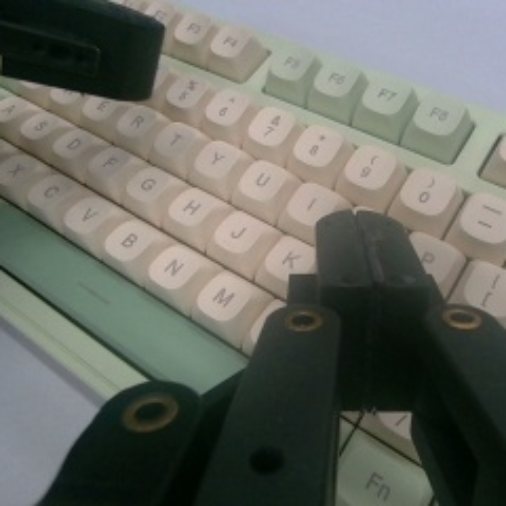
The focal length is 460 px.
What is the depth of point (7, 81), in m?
0.186
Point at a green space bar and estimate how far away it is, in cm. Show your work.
Position in the image: (150, 334)
Edges: (83, 328), (119, 274)
Size in the image = √((119 - 83)² + (328 - 274)²) = 65 px
Real size ≈ 1.8 cm
Distance = focal length · real size / size in the image = 460 · 1.8 / 65 = 12.7 cm
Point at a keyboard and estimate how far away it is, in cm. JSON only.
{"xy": [127, 213], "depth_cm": 14.9}
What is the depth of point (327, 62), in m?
0.162
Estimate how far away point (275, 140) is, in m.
0.151
